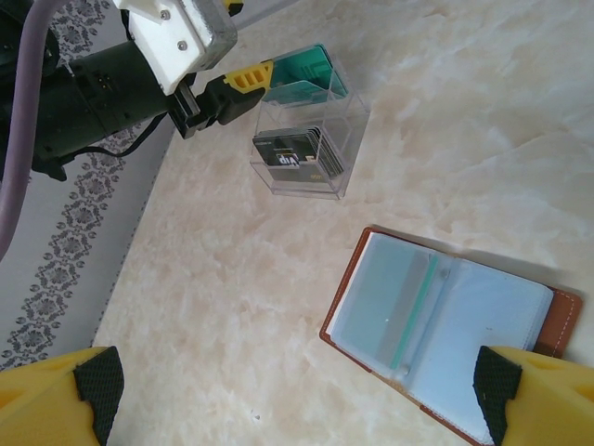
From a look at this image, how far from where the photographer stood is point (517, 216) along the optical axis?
0.792 ft

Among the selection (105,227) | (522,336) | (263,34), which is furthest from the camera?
(105,227)

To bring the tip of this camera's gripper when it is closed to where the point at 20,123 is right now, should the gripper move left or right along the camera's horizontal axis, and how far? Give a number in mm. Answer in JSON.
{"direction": "left", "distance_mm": 113}

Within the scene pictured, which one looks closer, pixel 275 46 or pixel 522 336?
pixel 522 336

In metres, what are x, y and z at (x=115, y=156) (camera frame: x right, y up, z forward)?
(-0.361, 0.140, 0.721)

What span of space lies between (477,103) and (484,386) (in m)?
0.260

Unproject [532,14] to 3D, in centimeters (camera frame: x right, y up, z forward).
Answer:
(18.3, 16.5, 28.1)

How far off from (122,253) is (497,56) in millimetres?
716

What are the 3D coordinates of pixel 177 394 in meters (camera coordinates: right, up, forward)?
(-0.140, -0.196, 0.426)

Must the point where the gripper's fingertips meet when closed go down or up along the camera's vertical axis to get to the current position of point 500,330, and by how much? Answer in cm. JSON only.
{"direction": "down", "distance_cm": 2.5}

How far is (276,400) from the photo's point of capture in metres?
0.326

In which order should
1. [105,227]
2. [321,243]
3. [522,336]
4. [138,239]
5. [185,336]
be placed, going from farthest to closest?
[105,227] > [138,239] > [185,336] > [321,243] > [522,336]

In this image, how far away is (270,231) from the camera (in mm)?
409

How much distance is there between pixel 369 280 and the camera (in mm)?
289

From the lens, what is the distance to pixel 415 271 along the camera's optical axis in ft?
0.869

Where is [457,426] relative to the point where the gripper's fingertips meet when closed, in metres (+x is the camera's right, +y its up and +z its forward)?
(0.094, -0.082, 0.120)

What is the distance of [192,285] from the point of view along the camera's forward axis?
48.1 centimetres

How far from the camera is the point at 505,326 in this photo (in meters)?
0.212

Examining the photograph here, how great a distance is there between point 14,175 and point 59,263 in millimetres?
624

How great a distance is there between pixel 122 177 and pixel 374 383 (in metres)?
0.655

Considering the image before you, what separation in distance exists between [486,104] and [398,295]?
0.163 metres

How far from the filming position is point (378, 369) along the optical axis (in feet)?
0.851

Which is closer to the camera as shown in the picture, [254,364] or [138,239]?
[254,364]

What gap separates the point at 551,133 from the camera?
0.243 metres

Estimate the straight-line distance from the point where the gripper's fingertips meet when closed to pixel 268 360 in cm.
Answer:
27.2

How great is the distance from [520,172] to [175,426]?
42.3 cm

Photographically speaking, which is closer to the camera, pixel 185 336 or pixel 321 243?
pixel 321 243
